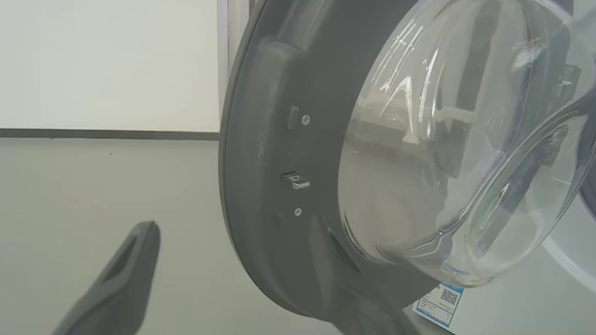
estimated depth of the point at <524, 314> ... 636 millimeters
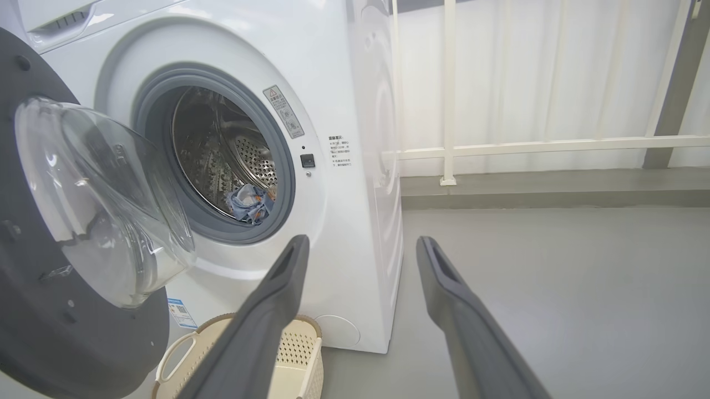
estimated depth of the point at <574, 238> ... 948 millimeters
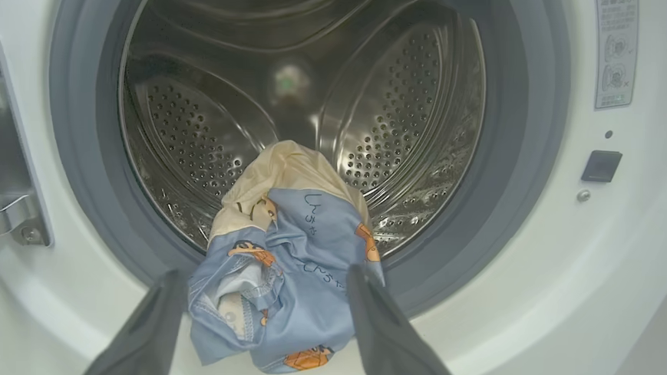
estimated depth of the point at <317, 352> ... 285 millimeters
